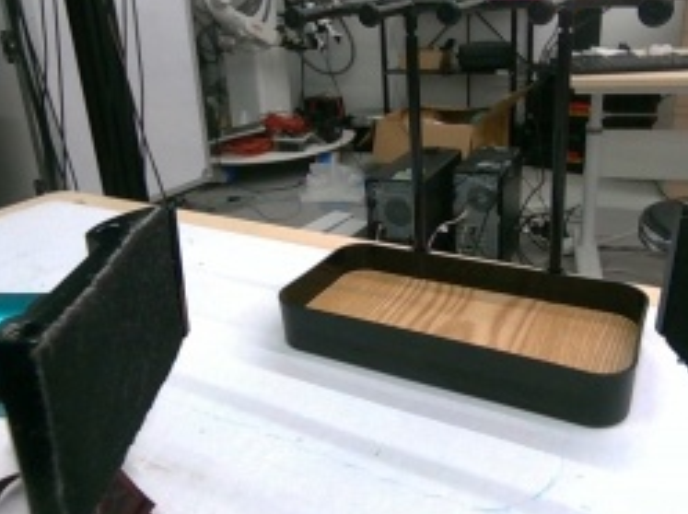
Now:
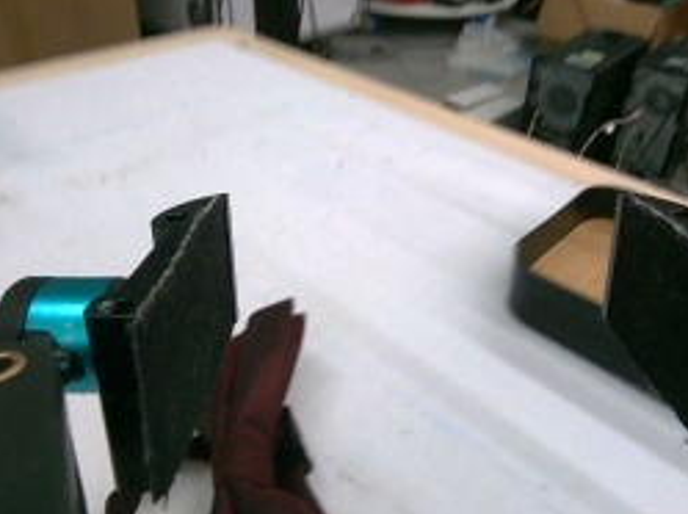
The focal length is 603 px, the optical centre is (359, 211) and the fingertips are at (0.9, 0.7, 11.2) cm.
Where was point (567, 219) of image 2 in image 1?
[326, 273]
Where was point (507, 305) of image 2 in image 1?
[285, 340]
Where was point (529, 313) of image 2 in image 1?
[303, 341]
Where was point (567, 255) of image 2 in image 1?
[337, 299]
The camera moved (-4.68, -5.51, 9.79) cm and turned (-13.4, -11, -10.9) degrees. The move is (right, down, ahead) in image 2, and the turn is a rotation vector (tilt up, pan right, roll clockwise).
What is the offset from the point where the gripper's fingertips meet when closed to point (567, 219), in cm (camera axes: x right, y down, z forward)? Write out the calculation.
In image 1: (326, 273)
Lens distortion: small
With the camera's turn undone = (326, 273) rotated by (13.4, 11, 10.9) degrees = (445, 135)
Disparity in x = 445 - 567 = -122 px
Pixels from centre = 445 - 359 = 86 px
Depth = (focal length * move right - pixels from centre * move ahead) / disparity = (603 * (-4.68) - 86 * 9.79) / (-122) = (-2822.04 - 841.94) / (-122) = -3663.98 / (-122) = 30.0 cm
Right of the camera = (x - centre x) * depth / focal length = (567 - 359) * 30.0 / 603 = 10.3 cm
Down from the camera = (y - centre y) * depth / focal length = (219 - 211) * 30.0 / 603 = 0.4 cm
From the fingertips = (right, down, depth) - fingertips = (10.3, 0.4, 30.0) - (0.9, 0.7, 11.2) = (9.4, -0.3, 18.8) cm
Between the fingers? no
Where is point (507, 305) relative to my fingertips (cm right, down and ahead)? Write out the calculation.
In image 1: (285, 340)
Lens distortion: small
With the camera's turn undone = (285, 340) rotated by (13.4, 11, 10.9) degrees = (392, 192)
Disparity in x = 392 - 507 = -115 px
Pixels from centre = 392 - 359 = 33 px
Depth = (focal length * move right - pixels from centre * move ahead) / disparity = (603 * (-4.68) - 33 * 9.79) / (-115) = (-2822.04 - 323.07) / (-115) = -3145.11 / (-115) = 27.3 cm
Right of the camera = (x - centre x) * depth / focal length = (507 - 359) * 27.3 / 603 = 6.7 cm
Down from the camera = (y - centre y) * depth / focal length = (305 - 211) * 27.3 / 603 = 4.3 cm
From the fingertips = (right, down, depth) - fingertips = (6.7, 4.3, 27.3) - (0.9, 0.7, 11.2) = (5.8, 3.6, 16.1) cm
Between the fingers? no
